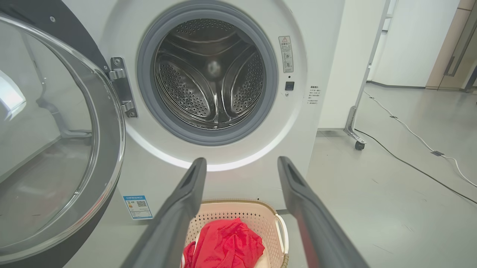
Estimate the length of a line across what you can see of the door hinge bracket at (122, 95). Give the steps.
Actual size ~ 14.1 cm
Opposite edges: (113, 57), (128, 117)
Apparent size = sqrt((128 - 113)**2 + (117 - 57)**2) = 62 px
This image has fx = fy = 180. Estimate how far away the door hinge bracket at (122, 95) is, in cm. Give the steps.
Depth = focal length * actual size / apparent size = 180 * 14.1 / 62 = 40.9 cm
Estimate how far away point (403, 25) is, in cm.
224.3
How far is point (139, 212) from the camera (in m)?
0.608
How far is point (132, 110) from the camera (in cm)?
45.9
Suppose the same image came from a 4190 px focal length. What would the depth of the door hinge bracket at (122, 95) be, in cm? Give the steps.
Depth = focal length * actual size / apparent size = 4190 * 14.1 / 62 = 952.9 cm
